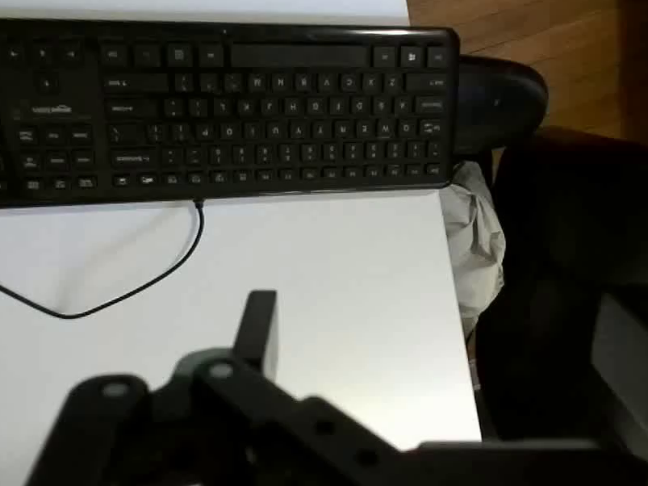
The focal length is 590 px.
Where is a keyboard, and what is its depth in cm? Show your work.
Pixel: (156, 115)
Edge pixels: (151, 200), (154, 21)
Size in the image = √((154 - 151)² + (200 - 21)²) = 179 px
True size ≈ 13.6 cm
Depth = focal length · true size / size in the image = 590 · 13.6 / 179 = 44.8 cm
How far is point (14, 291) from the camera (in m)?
0.504
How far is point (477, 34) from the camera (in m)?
1.318
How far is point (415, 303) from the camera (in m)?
0.605
